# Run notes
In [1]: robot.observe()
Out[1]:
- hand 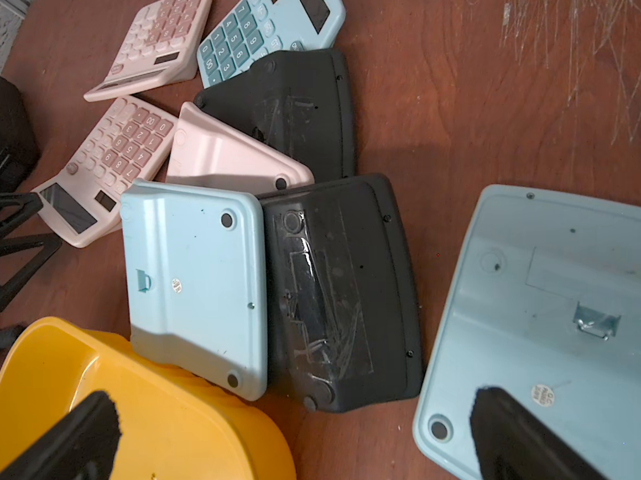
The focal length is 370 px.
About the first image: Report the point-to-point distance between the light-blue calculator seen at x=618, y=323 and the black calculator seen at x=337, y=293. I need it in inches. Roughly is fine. About 5 inches.
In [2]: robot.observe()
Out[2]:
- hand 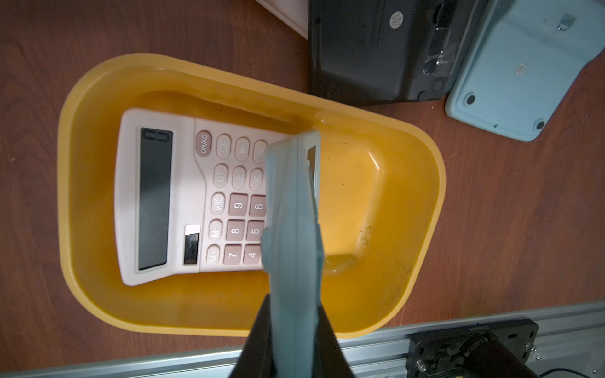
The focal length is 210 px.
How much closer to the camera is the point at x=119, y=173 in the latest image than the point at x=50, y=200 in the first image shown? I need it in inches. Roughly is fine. 8 inches.
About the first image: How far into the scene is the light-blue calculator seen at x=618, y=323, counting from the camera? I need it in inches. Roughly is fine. About 7 inches.
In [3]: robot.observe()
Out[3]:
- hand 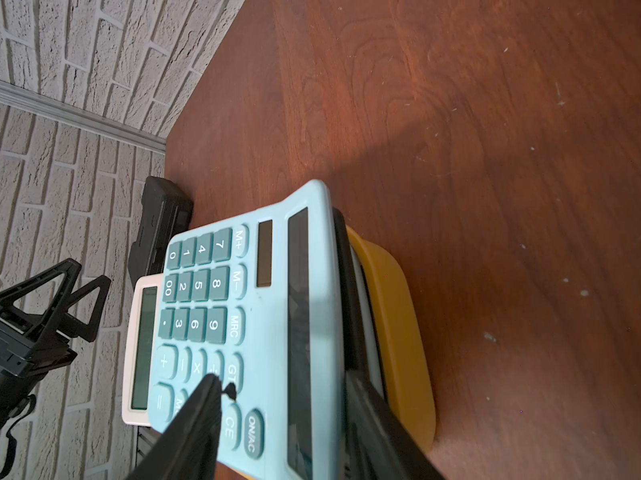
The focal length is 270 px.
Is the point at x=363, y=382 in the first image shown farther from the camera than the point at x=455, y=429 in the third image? Yes.
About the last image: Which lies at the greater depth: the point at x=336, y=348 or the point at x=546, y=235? The point at x=546, y=235.
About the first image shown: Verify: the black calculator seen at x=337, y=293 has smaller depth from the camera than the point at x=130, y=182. Yes.
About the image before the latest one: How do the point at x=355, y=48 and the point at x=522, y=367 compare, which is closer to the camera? The point at x=355, y=48.
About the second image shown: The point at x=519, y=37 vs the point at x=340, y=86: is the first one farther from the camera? Yes.
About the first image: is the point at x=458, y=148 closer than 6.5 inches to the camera No.
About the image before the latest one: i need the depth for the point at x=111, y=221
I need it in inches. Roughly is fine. About 6 inches.
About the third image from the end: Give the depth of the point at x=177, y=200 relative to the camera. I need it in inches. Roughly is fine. About 9 inches.
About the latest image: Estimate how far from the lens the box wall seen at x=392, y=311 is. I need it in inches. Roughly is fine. About 6 inches.
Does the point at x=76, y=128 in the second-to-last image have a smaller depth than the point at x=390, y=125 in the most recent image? Yes.
